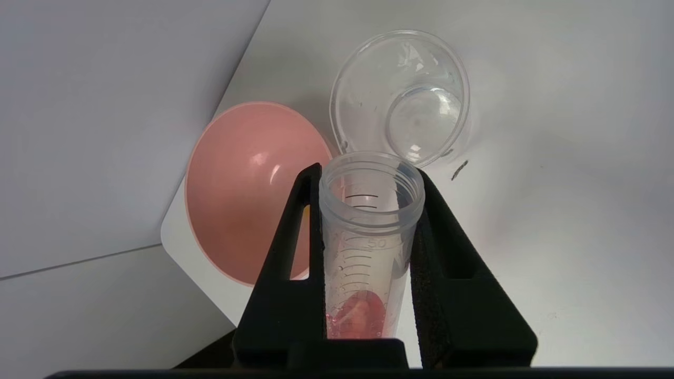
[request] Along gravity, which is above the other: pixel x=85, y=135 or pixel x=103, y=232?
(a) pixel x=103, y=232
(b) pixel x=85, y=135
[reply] (b) pixel x=85, y=135
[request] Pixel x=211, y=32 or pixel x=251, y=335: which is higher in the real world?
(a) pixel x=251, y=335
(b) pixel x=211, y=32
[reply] (a) pixel x=251, y=335
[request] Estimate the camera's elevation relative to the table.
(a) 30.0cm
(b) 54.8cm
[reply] (a) 30.0cm
